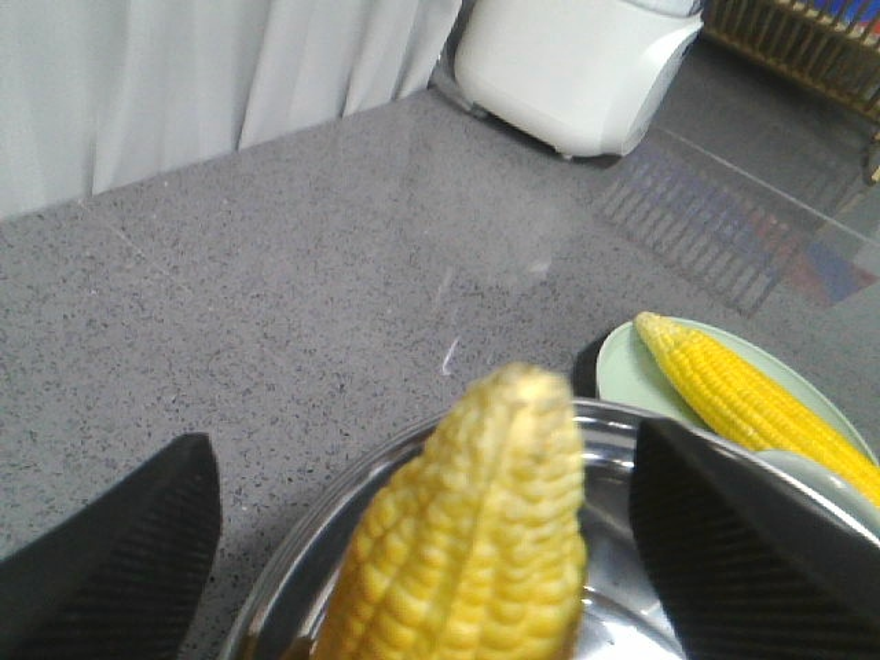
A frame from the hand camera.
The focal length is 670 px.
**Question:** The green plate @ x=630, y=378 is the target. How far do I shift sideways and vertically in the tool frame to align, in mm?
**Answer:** 148 millimeters to the right, 143 millimeters down

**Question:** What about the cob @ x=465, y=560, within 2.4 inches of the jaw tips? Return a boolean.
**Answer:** True

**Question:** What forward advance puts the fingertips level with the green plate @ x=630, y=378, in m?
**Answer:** Roughly 0.309 meters

